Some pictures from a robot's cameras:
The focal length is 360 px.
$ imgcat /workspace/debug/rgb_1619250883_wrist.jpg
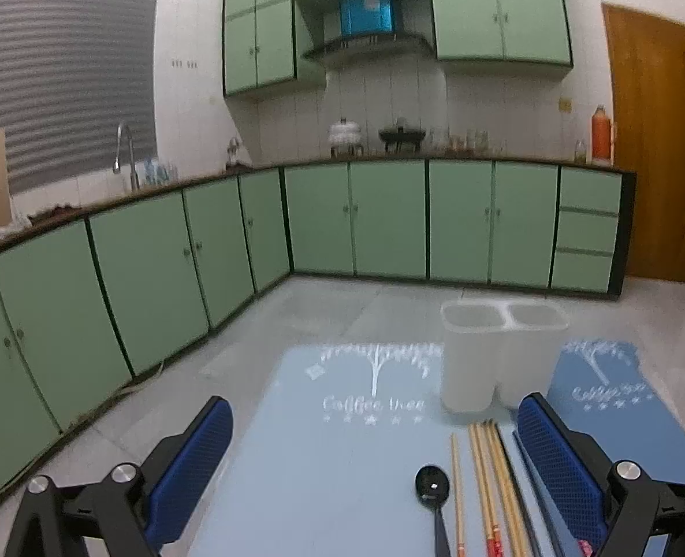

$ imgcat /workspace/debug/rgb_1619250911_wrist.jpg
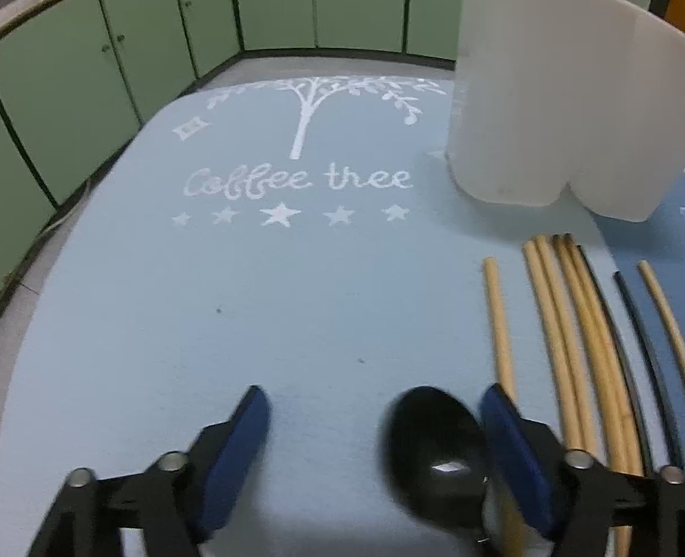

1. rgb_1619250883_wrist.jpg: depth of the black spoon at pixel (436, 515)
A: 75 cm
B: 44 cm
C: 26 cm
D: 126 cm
C
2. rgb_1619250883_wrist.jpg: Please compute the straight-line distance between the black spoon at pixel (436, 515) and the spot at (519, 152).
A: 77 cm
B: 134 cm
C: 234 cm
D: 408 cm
C
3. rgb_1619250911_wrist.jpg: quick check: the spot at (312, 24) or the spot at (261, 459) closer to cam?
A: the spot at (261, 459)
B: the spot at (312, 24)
A
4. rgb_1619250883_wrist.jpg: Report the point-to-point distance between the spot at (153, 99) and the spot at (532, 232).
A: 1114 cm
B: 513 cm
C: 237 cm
C
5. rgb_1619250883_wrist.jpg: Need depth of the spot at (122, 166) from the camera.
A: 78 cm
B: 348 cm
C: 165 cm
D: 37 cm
C
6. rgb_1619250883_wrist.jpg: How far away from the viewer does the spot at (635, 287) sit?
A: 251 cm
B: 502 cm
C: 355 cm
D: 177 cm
D
